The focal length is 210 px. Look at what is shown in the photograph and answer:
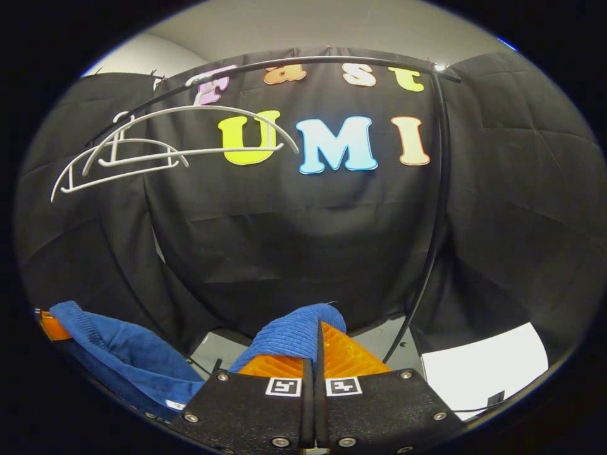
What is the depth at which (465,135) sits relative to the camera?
0.64 m

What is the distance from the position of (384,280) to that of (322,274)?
36.0 cm

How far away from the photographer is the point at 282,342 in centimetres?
10.5

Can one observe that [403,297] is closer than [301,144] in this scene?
No

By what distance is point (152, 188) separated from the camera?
85.2cm

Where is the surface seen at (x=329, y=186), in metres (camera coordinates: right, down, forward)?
(0.110, -0.205, 0.859)

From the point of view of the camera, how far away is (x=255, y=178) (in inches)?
34.56

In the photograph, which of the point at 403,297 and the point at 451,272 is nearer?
the point at 451,272

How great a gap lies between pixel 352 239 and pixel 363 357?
0.83m

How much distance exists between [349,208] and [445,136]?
2.070ft

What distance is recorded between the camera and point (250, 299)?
928 mm

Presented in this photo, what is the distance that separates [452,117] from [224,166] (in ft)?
3.99

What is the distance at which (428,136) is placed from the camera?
0.80m

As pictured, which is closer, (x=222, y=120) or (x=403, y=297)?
(x=222, y=120)

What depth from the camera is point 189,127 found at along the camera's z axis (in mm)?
835

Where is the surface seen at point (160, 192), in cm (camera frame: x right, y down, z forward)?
(-75.7, -21.5, 86.1)

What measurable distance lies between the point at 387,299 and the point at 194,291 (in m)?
1.09

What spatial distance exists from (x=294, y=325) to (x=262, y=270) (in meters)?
0.81

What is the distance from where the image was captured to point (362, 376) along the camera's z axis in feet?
0.20

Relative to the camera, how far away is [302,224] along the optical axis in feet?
2.85

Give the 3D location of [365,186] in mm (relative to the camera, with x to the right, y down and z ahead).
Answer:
(275, -209, 860)
